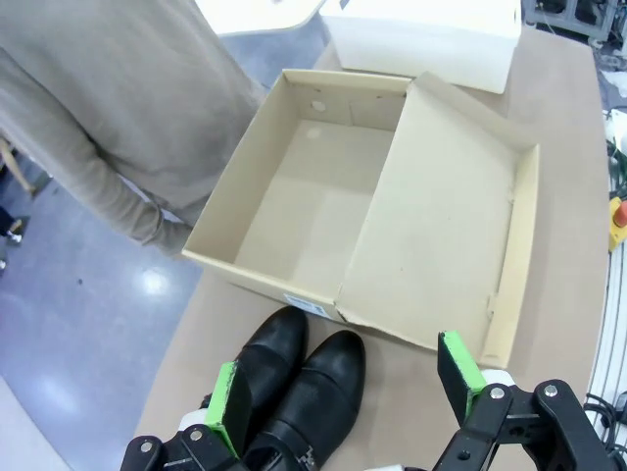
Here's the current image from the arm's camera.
Query: If I drew a straight line from the floor seen at [89, 293] to the spot at pixel [113, 270], how long would it be? Give it in metres. Number only.
Result: 0.21
Query: Looking at this photo, is the floor seen at [89, 293] farther from the camera than the spot at pixel [101, 103]? Write 1 for yes and 0 for no.
Result: 1
Query: camera to the spot at pixel [92, 24] distance pls
Give it in metres. Number only.
Result: 0.33
